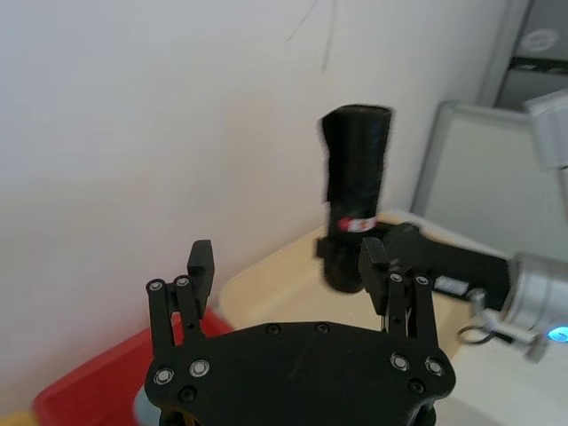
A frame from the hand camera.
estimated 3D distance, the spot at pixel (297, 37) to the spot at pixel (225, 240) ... 0.290m.
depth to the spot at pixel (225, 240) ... 0.493m.
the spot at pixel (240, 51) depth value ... 0.400m.
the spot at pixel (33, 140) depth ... 0.280m.
